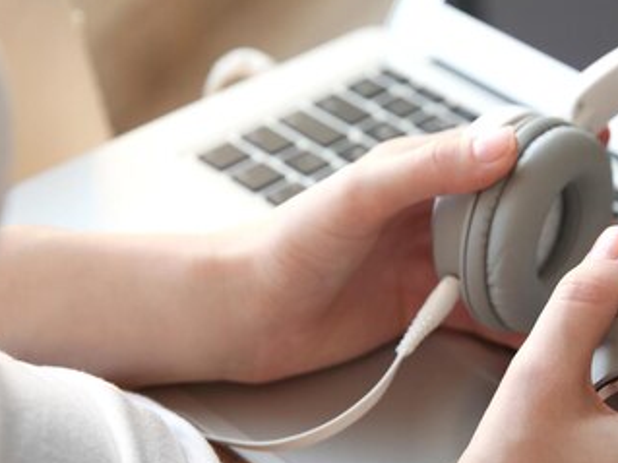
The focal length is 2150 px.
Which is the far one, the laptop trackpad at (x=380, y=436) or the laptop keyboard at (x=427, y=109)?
The laptop keyboard is further away.
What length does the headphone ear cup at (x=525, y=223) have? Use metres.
It comes to about 0.065 m.
